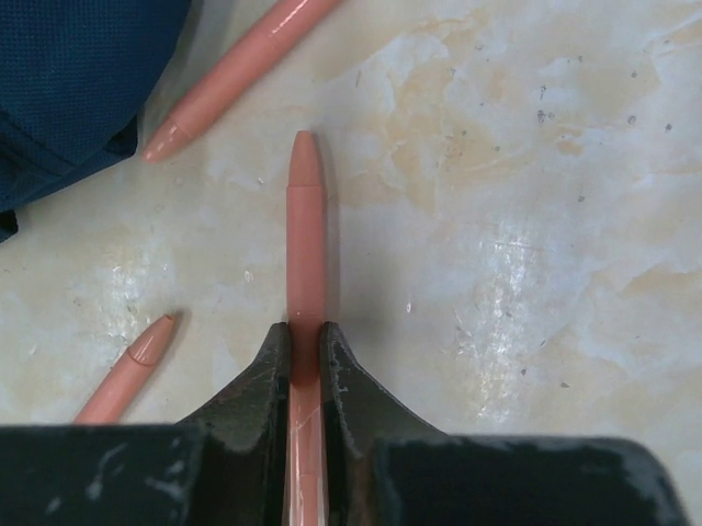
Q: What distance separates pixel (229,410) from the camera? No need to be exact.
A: 8 cm
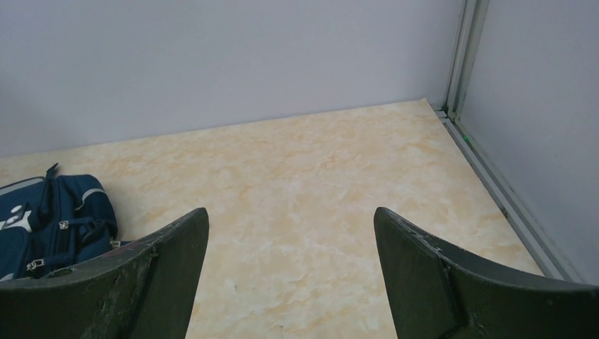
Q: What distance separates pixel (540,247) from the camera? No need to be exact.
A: 40 cm
